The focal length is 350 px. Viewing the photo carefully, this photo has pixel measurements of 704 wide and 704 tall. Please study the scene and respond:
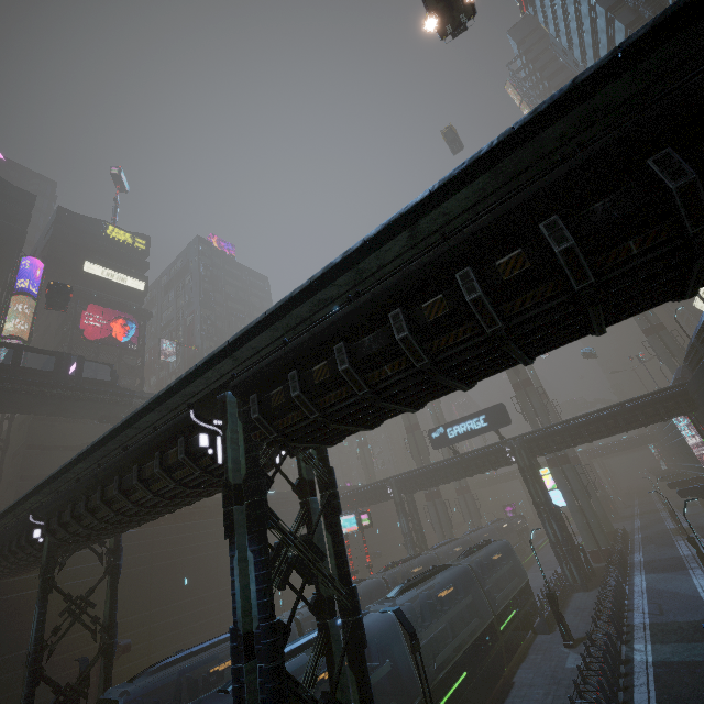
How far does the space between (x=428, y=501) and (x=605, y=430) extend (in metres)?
24.2

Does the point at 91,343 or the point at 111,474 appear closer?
the point at 111,474

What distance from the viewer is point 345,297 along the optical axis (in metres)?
7.20

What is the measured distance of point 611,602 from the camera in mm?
20062

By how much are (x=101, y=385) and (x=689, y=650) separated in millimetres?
43052

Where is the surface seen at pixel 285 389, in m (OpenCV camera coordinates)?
(-1.46, 0.84, 7.75)

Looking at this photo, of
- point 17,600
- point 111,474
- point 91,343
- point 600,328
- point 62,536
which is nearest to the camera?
point 600,328

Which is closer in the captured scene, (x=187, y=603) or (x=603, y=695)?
(x=603, y=695)

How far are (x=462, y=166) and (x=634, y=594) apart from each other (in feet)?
106

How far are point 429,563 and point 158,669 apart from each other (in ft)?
72.0

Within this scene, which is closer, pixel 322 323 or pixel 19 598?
pixel 322 323

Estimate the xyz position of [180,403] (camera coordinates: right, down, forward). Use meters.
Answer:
(-4.81, 1.44, 9.91)

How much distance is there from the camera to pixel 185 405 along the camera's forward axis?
10102 mm

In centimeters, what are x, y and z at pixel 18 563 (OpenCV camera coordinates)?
(-1718, 1089, 1811)

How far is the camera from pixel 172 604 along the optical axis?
28844 mm

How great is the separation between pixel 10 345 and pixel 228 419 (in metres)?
31.1

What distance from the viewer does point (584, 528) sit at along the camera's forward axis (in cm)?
3519

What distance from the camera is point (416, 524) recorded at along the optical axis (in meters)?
37.9

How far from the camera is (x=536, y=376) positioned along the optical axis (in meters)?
51.0

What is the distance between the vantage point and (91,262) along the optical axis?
47.5 meters

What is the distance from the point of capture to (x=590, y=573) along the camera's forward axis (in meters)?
30.1

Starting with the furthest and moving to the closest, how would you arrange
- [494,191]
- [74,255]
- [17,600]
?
[74,255] > [17,600] > [494,191]

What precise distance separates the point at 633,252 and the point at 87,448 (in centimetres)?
1443
